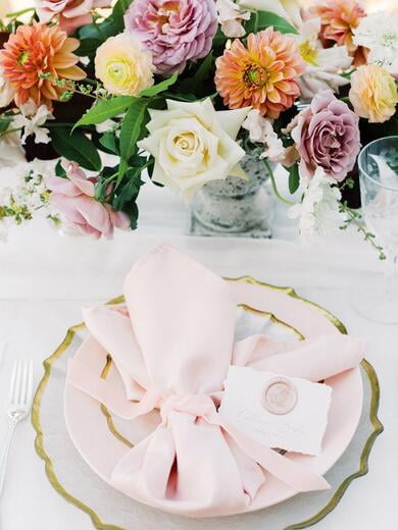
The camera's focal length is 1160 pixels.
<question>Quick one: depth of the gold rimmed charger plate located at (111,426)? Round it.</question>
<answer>108 centimeters</answer>
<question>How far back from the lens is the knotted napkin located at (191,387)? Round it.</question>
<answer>108 centimeters</answer>
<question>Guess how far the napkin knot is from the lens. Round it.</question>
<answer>106 centimeters</answer>
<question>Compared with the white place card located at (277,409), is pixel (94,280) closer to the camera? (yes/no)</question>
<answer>no</answer>
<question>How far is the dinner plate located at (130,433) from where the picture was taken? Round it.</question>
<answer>108 centimeters</answer>
